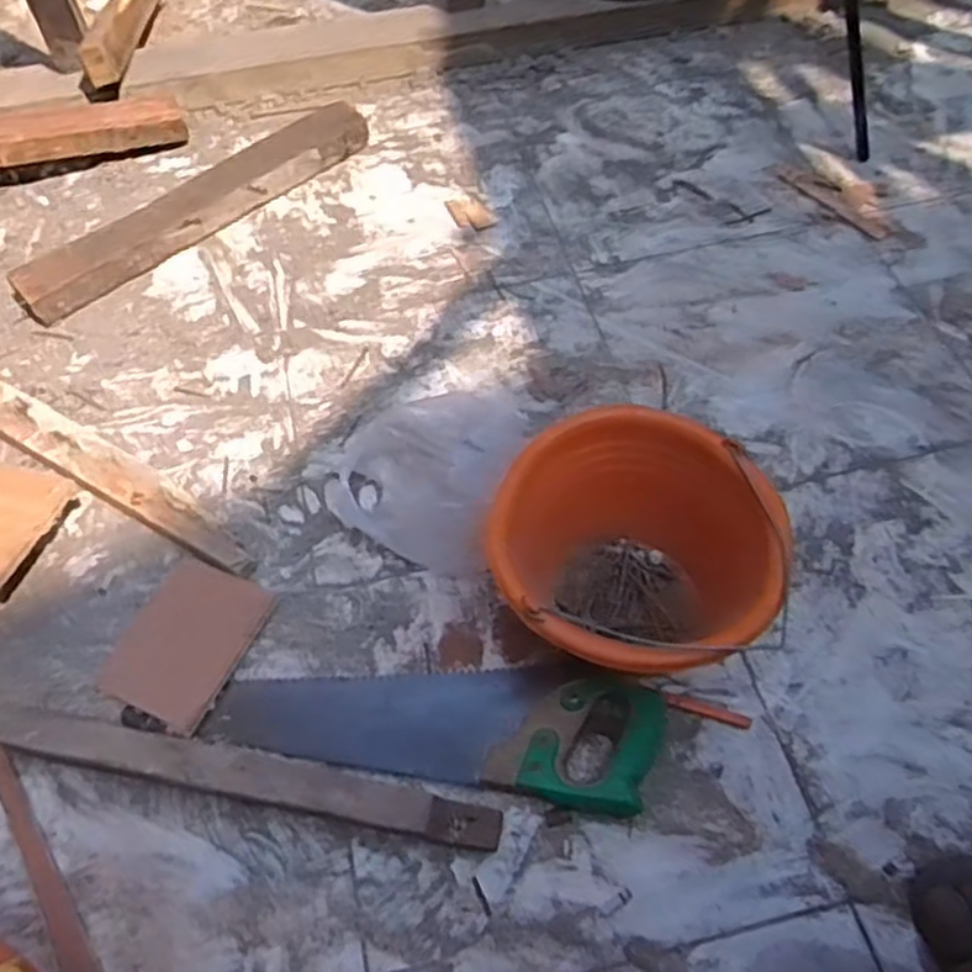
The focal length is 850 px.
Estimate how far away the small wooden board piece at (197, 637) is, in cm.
87.2
